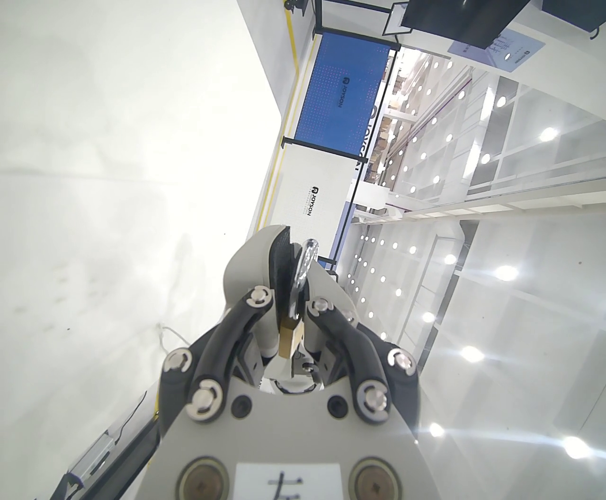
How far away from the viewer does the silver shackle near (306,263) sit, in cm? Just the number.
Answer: 11.2
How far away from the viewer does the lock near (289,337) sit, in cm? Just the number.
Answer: 11.5
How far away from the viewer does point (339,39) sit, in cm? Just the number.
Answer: 265.6
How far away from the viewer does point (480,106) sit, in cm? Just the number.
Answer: 388.9
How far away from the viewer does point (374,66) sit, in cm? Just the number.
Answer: 265.2
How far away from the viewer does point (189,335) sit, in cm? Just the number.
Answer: 48.5
